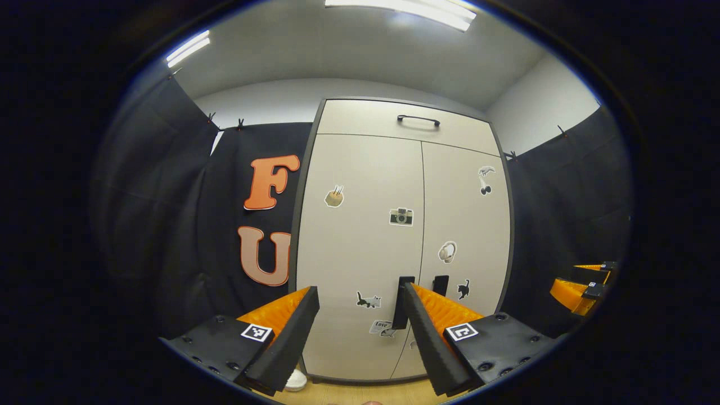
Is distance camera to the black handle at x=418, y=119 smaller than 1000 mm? Yes.
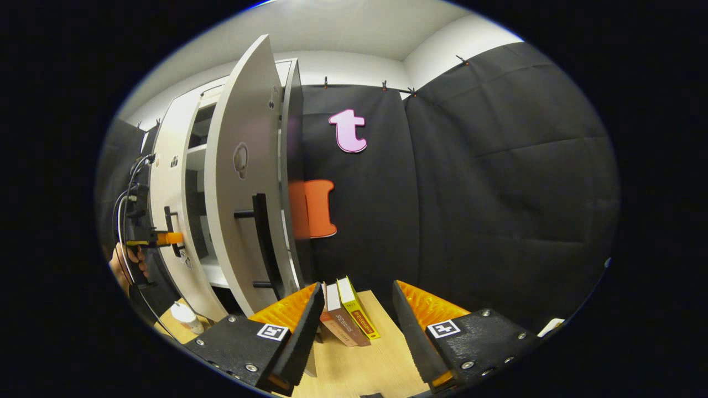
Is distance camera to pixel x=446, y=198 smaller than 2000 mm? Yes.
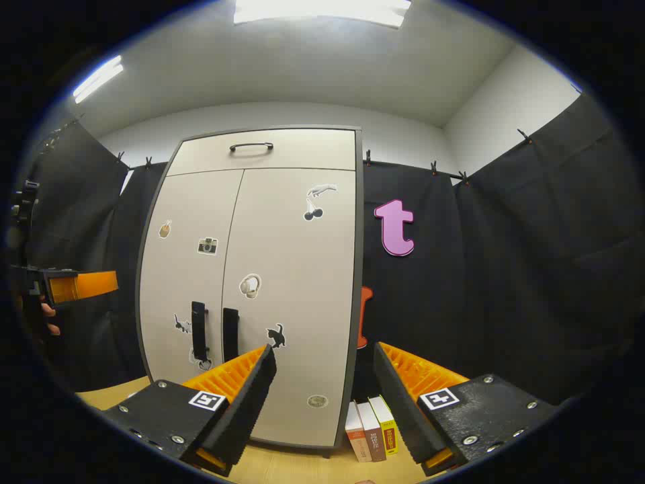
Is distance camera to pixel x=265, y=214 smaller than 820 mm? Yes.
